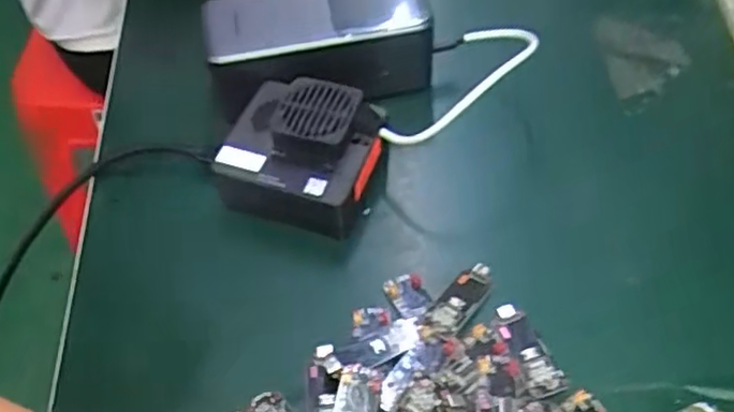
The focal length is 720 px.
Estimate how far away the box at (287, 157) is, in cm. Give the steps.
Edges: (229, 131), (376, 172)
Physical size ≈ 8.3 cm
Size in pixels = √((376 - 229)² + (172 - 131)²) = 153 px
Distance = focal length · physical size / size in pixels = 720 · 8.3 / 153 = 39.1 cm
